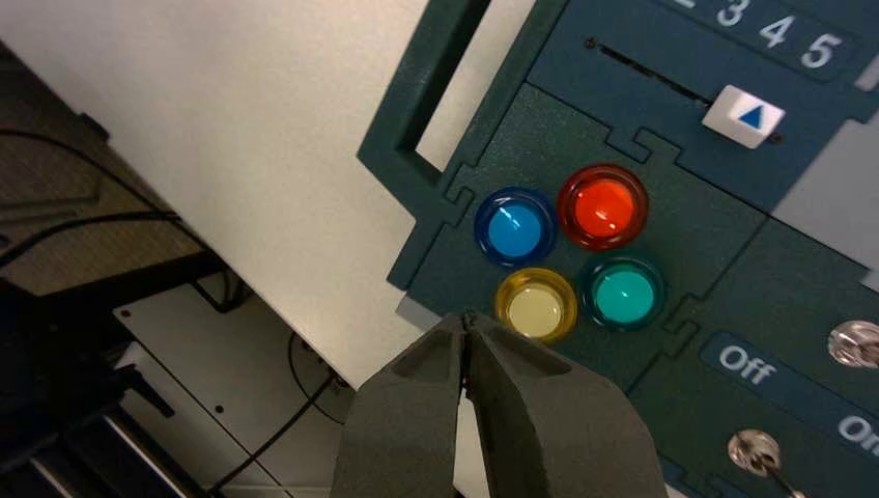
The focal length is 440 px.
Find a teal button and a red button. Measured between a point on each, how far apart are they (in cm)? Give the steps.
Teal button: at (624, 294), depth ≈ 16.2 cm
Red button: at (604, 205), depth ≈ 15.9 cm
Difference across the image ≈ 3.3 cm
Depth difference = 16.2 - 15.9 = 0.3 cm
Total distance = √(difference across the image² + depth difference²) = √(3.3² + 0.3²) = 3.3 cm
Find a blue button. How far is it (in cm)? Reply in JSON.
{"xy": [514, 227], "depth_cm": 16.9}
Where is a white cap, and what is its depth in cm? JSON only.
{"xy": [743, 115], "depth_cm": 13.6}
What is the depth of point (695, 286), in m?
0.163
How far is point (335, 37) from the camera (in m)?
0.266
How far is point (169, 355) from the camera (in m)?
0.459
